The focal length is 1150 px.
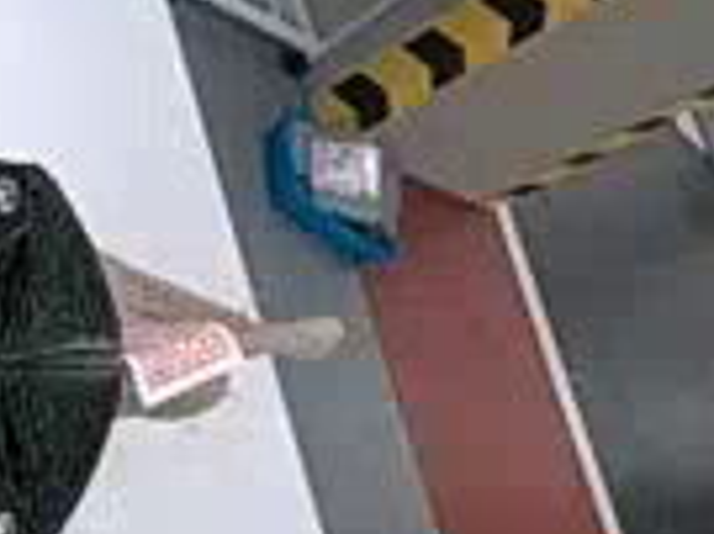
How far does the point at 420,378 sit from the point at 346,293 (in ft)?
0.879

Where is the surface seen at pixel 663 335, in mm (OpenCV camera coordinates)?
(1116, 248, 4061)

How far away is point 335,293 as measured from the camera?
224.4 cm

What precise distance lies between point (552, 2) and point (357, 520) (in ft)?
3.429

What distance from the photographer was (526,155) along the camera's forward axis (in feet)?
9.160

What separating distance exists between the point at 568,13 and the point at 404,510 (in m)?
0.998

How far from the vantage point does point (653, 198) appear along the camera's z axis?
479.3 centimetres

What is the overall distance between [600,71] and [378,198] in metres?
0.614

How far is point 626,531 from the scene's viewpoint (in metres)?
2.991

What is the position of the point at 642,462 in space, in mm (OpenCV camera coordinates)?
(847, 578, 3293)

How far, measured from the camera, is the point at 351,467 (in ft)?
6.741

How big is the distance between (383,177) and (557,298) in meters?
1.195

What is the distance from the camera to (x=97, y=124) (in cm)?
46.3

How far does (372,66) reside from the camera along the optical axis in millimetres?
2387

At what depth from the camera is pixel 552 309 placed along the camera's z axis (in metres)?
3.240

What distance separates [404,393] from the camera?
2325 millimetres

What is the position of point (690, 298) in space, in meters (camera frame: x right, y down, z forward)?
(1.368, 0.128, 4.579)
